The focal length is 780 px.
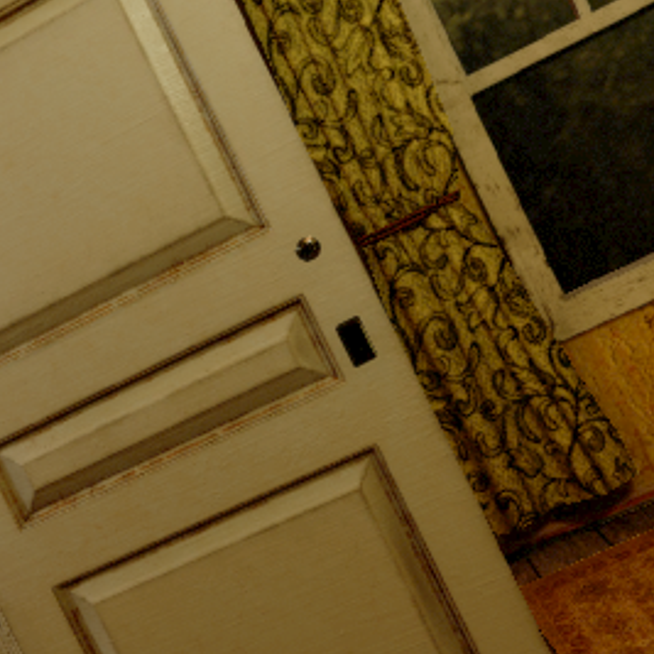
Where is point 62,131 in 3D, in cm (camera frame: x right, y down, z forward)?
(-59, -43, 165)

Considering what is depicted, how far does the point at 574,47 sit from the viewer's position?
102 inches

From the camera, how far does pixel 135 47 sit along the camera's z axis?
1.64 m

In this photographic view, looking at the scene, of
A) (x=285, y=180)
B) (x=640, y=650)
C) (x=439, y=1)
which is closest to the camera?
(x=285, y=180)

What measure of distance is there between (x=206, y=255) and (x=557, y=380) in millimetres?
1277

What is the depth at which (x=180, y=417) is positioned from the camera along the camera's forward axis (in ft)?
5.68

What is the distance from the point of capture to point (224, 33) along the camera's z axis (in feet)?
5.38

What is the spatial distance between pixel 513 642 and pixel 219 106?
1.33m

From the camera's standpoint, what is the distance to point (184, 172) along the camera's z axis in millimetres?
1670

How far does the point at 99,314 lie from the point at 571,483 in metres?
1.59

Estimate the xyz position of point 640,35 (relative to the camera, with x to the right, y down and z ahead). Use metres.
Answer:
(0.95, -0.91, 2.60)

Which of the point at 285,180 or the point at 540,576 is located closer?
the point at 285,180

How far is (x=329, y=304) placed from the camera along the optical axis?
1.71 m

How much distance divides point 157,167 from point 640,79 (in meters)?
1.68

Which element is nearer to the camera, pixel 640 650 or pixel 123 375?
pixel 123 375

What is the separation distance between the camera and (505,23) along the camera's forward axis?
258 centimetres

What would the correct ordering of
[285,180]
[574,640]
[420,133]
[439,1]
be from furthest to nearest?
1. [439,1]
2. [420,133]
3. [574,640]
4. [285,180]

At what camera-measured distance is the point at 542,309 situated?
257 centimetres

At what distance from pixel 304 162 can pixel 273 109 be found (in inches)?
5.2

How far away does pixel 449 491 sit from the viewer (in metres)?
1.76

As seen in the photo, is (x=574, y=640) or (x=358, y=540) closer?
(x=358, y=540)

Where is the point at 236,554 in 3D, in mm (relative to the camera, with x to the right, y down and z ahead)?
(-215, 516, 1768)

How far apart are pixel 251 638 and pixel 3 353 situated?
2.84 ft
